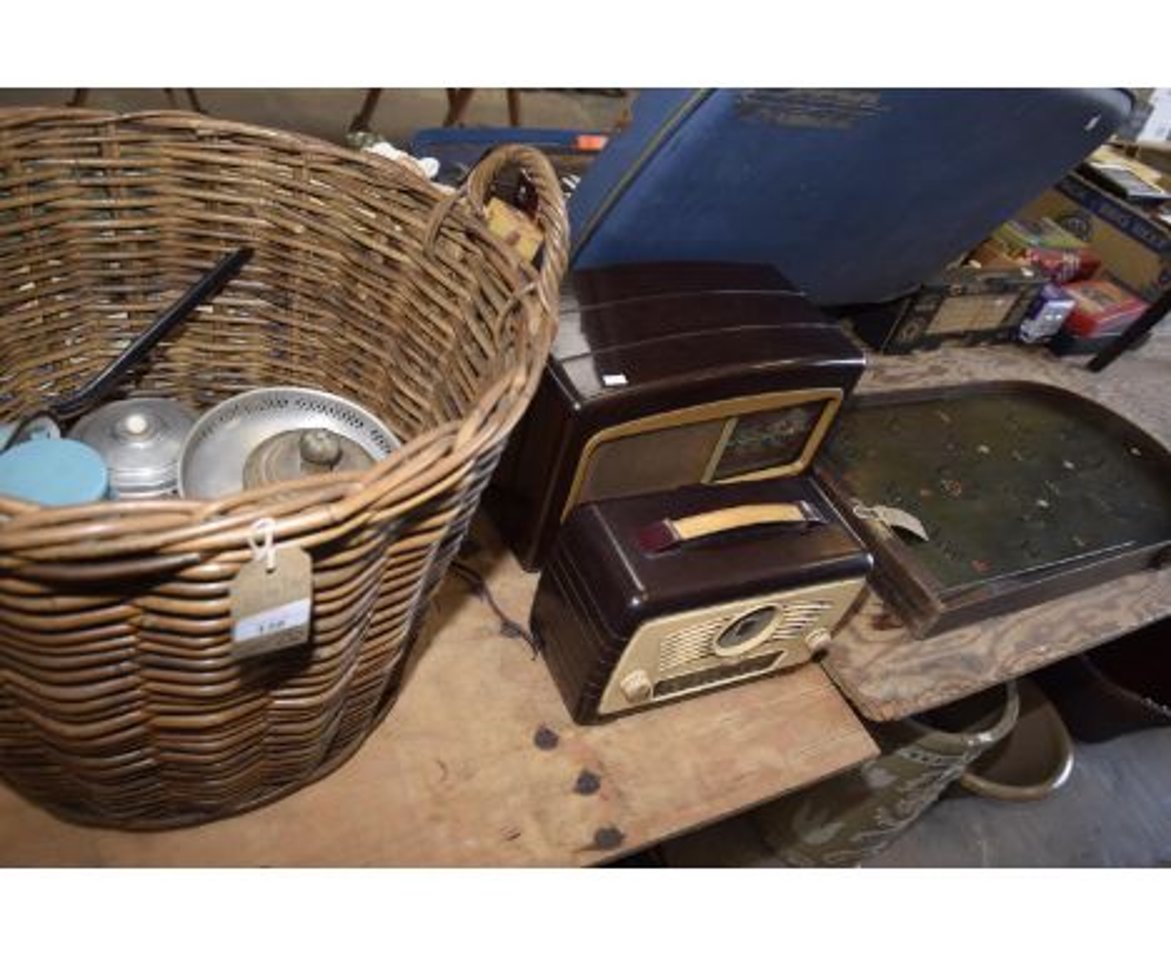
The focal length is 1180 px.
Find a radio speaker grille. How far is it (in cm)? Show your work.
Pixel: (714, 626)
Opposite edges: (659, 656), (831, 604)
Size in the image = sqrt((831 - 659)^2 + (656 - 604)^2) = 180 px
True size: about 20.0 cm
Distance from the camera = focal length * true size / size in the image = 1180 * 20.0 / 180 = 131.1 cm
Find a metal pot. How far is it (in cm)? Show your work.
Pixel: (138, 444)
Opposite edges: (88, 414), (176, 469)
Size in the image = sqrt((176 - 88)^2 + (469 - 414)^2) = 104 px
True size: about 11.2 cm
Distance from the camera = focal length * true size / size in the image = 1180 * 11.2 / 104 = 127.1 cm
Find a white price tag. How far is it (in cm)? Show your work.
Pixel: (271, 596)
Opposite edges: (263, 651), (271, 524)
Size in the image = sqrt((271 - 263)^2 + (651 - 524)^2) = 127 px
True size: about 9.5 cm
Distance from the camera = focal length * true size / size in the image = 1180 * 9.5 / 127 = 88.3 cm
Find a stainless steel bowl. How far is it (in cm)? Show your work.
Pixel: (261, 424)
Opposite edges: (181, 456), (371, 414)
Size in the image = sqrt((371 - 181)^2 + (456 - 414)^2) = 195 px
True size: about 21.9 cm
Distance from the camera = focal length * true size / size in the image = 1180 * 21.9 / 195 = 132.5 cm
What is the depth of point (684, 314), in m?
1.41
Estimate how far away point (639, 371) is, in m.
1.30
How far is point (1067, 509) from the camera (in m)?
1.76
